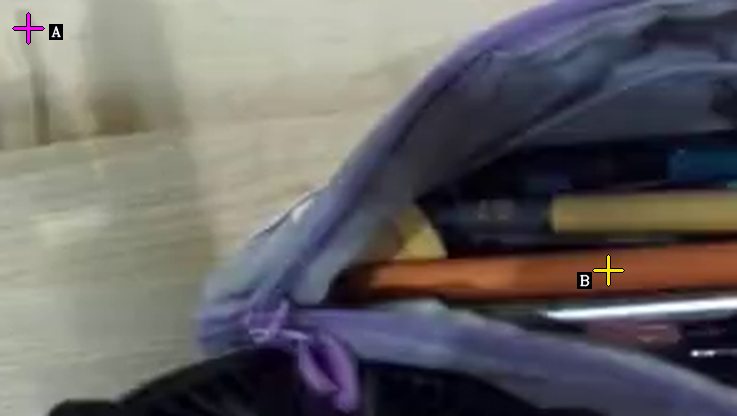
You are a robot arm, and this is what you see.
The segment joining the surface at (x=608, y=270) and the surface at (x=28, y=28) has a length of 204 mm.
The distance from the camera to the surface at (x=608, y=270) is 224 mm.
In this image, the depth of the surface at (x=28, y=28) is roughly 304 mm.
